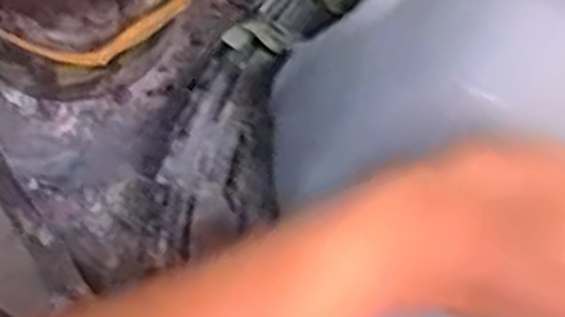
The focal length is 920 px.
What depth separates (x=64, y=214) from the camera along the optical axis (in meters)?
0.77

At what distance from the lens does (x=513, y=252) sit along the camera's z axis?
0.31 m

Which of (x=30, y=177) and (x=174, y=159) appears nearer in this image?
(x=174, y=159)

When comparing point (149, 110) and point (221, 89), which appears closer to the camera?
point (221, 89)

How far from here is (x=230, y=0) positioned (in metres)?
0.87

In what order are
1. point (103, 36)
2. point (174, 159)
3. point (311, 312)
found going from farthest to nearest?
point (103, 36)
point (174, 159)
point (311, 312)

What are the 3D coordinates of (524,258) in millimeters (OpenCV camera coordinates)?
(79, 33, 307)

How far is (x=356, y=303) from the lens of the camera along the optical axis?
1.046 ft

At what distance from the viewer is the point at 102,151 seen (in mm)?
793

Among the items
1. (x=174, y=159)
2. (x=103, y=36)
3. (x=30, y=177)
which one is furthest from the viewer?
(x=30, y=177)

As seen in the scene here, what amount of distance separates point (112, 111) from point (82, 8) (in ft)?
0.55

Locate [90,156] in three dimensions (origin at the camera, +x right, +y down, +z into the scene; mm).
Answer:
(-167, -2, 791)

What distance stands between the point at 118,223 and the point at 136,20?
0.17 metres

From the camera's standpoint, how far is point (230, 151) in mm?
559

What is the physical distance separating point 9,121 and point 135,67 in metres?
0.12

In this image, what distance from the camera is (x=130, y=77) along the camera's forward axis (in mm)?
817

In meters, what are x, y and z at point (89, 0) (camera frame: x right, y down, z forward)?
(-0.141, -0.115, 0.656)

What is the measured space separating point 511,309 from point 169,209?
26.5 cm

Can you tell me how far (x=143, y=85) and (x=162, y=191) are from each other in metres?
0.28

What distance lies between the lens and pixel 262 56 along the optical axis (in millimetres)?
585

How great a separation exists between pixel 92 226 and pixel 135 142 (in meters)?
0.08

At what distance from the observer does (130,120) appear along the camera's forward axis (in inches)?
31.90

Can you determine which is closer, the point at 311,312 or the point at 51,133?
the point at 311,312
